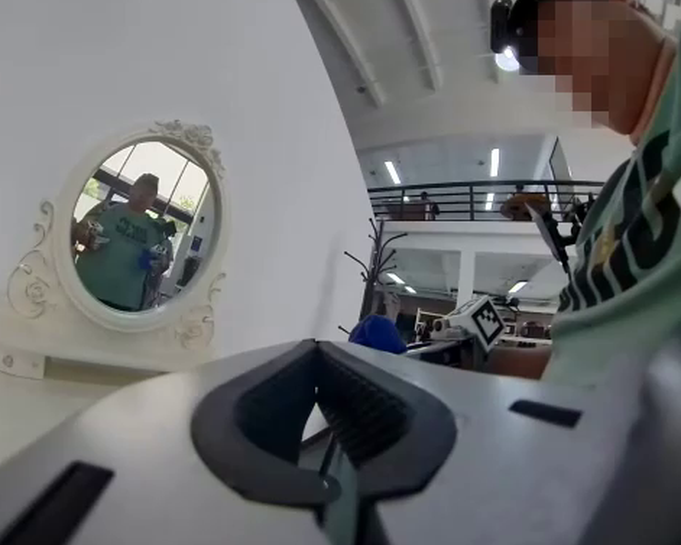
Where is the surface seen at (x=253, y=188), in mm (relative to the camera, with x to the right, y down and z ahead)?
(-368, -352, 832)

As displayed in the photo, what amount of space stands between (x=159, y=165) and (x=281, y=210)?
0.572 meters

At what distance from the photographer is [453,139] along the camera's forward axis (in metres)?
4.670

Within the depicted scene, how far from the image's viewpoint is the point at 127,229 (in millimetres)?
477

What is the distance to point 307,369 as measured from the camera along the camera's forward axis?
0.335 ft

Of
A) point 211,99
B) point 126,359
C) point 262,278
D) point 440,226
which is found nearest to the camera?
point 126,359

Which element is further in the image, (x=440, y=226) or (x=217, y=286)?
(x=440, y=226)

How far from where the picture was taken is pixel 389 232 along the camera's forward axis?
12.664 feet

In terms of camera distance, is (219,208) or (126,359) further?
(219,208)

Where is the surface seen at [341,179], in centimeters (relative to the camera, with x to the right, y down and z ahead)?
(2.0, -67.2, 149.5)

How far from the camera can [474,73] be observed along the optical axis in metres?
3.332

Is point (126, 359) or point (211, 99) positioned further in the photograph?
point (211, 99)

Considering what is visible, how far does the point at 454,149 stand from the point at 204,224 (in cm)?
621.7

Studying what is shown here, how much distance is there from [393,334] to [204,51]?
3.611 feet

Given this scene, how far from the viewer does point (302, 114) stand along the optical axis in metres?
1.034

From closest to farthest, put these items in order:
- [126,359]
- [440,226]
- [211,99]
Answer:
[126,359]
[211,99]
[440,226]

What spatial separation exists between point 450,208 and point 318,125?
145.93 inches

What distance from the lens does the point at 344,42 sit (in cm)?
309.2

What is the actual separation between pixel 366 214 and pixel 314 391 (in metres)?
1.945

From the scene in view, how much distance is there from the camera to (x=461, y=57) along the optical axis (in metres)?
3.086

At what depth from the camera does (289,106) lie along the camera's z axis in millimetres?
930

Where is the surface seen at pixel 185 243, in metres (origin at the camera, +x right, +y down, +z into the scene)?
(-0.549, -0.088, 0.659)

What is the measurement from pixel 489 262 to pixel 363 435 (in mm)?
4404
